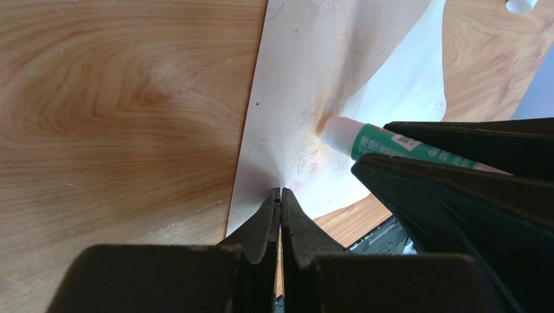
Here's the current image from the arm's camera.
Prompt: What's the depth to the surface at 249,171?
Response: That's 13.3 cm.

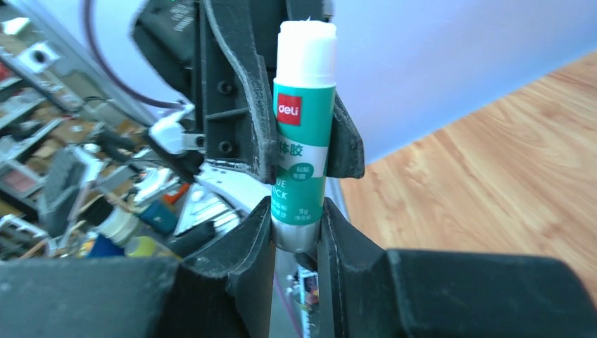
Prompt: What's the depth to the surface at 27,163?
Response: That's 329.6 cm.

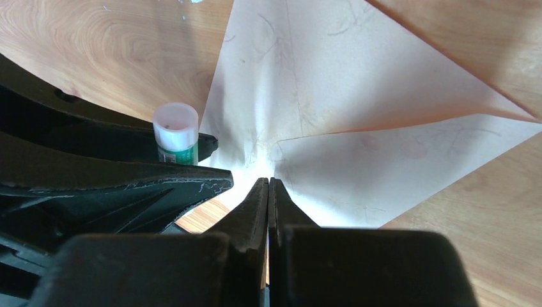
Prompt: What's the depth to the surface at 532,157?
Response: That's 8.5 cm.

